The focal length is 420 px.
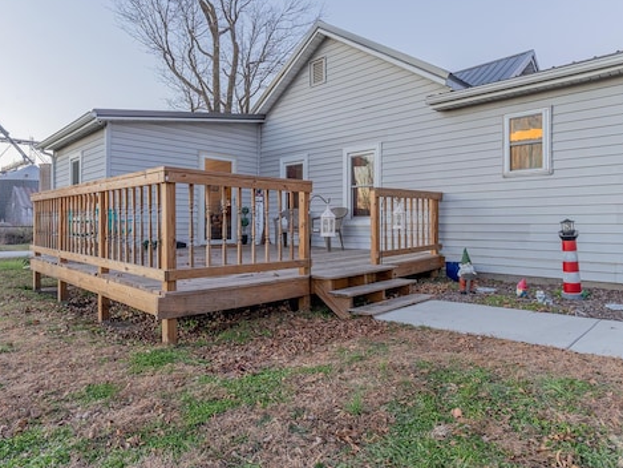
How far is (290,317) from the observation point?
13.9 feet

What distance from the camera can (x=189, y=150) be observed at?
8.51 meters

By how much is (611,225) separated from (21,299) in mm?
7736

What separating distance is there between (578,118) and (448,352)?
14.6 ft

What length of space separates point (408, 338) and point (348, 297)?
89cm

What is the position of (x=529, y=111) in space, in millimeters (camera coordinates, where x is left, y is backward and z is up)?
(-3180, -6102, 1801)

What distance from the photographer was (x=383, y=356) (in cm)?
300

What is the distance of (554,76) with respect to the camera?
5.62 metres

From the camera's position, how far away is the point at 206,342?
3498mm

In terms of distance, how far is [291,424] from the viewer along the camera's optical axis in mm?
2107

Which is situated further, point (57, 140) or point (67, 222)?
point (57, 140)

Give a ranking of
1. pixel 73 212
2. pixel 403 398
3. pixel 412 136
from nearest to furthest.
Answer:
pixel 403 398
pixel 73 212
pixel 412 136

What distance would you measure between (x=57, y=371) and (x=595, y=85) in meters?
6.78

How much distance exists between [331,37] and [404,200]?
14.5 ft

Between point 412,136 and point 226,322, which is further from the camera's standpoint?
point 412,136

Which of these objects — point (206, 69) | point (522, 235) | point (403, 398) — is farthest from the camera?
point (206, 69)

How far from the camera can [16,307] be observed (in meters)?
4.87

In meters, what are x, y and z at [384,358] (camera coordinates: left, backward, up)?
(-0.51, -2.97, -0.87)

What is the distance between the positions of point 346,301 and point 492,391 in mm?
1989

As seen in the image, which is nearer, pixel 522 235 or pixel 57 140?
pixel 522 235

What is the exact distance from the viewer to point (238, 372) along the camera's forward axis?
281cm

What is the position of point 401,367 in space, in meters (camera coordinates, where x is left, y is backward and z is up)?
(-0.59, -2.76, -0.87)

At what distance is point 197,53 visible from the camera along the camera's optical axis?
1473 centimetres
